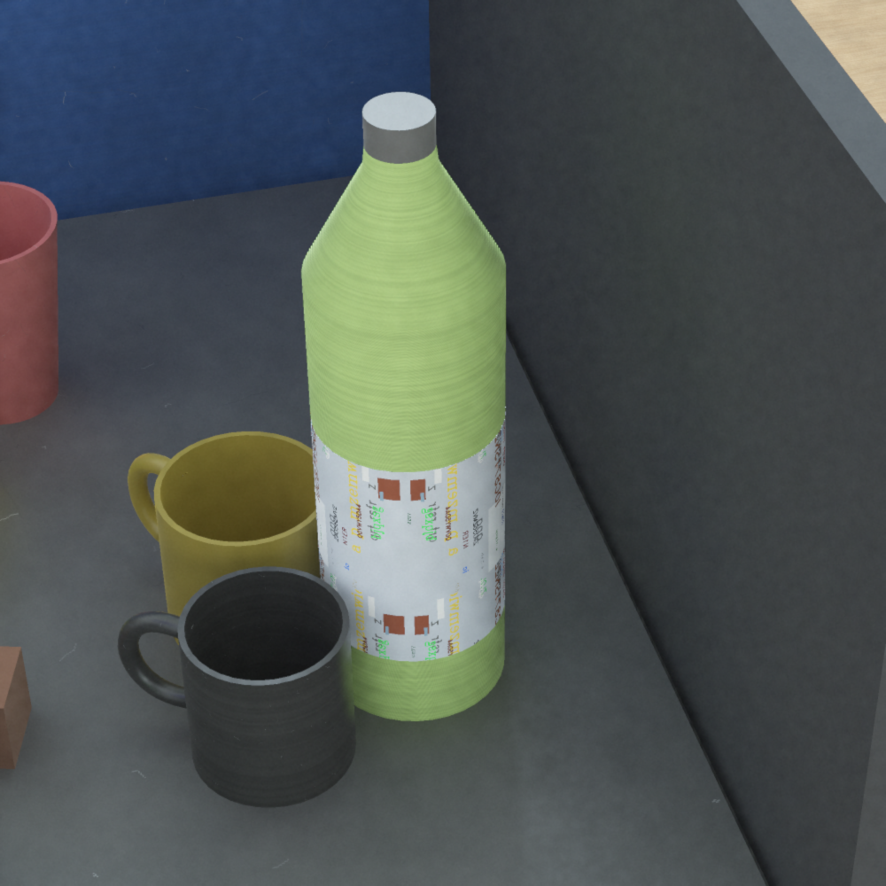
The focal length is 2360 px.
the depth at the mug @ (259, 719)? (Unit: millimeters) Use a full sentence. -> Looking through the camera, the mug @ (259, 719) is about 1050 mm away.
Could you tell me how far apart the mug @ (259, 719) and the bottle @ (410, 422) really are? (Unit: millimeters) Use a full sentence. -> distance from the mug @ (259, 719) to the bottle @ (410, 422) is roughly 153 mm
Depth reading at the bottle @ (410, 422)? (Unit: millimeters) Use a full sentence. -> The camera sees the bottle @ (410, 422) at a depth of 1012 mm.
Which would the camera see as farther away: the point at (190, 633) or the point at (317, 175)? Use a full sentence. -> Of the two, the point at (190, 633) and the point at (317, 175), the farther is the point at (317, 175).
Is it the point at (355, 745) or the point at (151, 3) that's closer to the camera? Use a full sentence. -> Between the point at (355, 745) and the point at (151, 3), the one that comes first in depth is the point at (355, 745).
